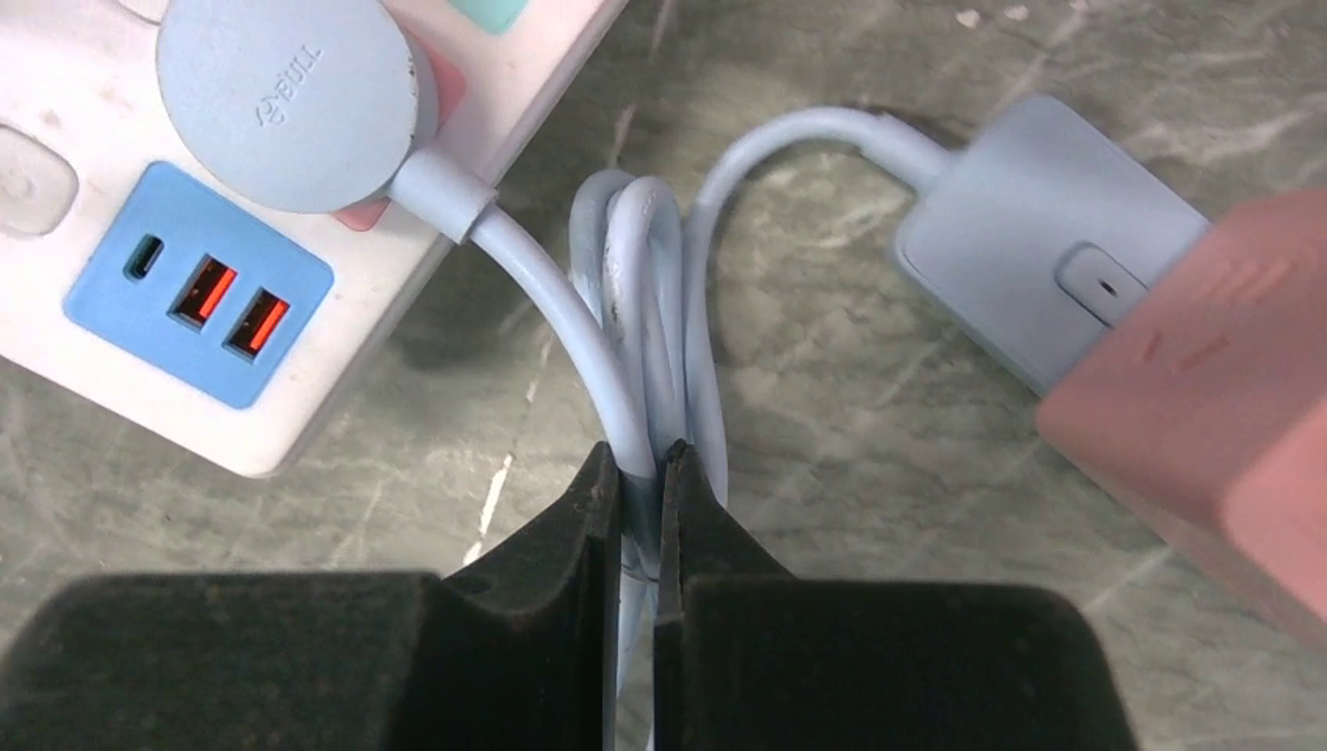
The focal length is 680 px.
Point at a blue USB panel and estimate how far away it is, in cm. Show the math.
Position in the image: (197, 298)
Opposite edges: (152, 364), (248, 213)
Size in the image = sqrt((248 - 152)^2 + (364 - 213)^2) = 179 px
True size ≈ 3.3 cm
Distance = focal length * true size / size in the image = 680 * 3.3 / 179 = 12.5 cm
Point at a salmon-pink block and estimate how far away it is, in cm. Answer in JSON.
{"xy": [1207, 407], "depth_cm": 10.2}
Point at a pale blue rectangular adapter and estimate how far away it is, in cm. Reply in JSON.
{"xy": [1017, 237], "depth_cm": 14.7}
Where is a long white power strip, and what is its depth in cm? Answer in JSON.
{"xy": [41, 298], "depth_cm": 11.8}
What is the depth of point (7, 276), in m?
0.12
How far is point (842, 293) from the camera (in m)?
0.17
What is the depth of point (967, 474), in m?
0.17
